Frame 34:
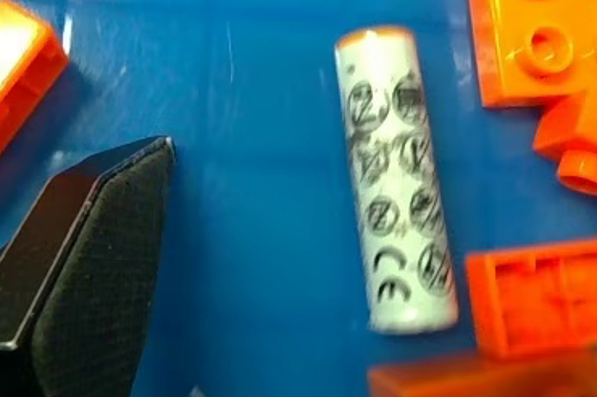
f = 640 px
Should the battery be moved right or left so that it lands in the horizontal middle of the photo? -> left
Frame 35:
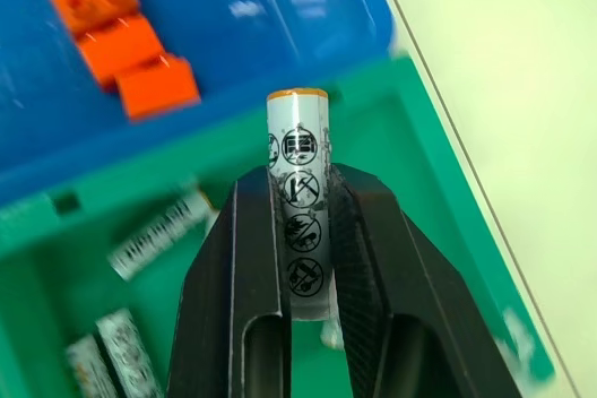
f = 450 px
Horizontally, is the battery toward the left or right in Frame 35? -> left
